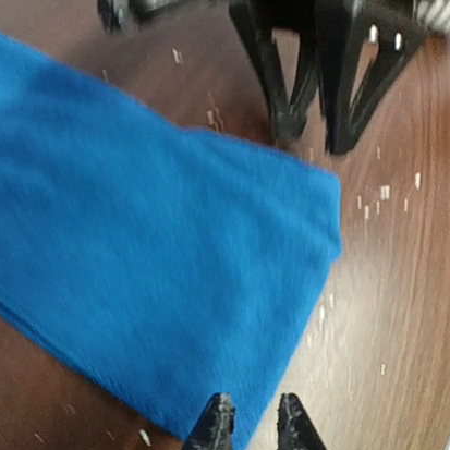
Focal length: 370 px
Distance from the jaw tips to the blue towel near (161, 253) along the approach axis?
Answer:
7.5 cm
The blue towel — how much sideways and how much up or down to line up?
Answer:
4.1 cm left, then 0.8 cm up
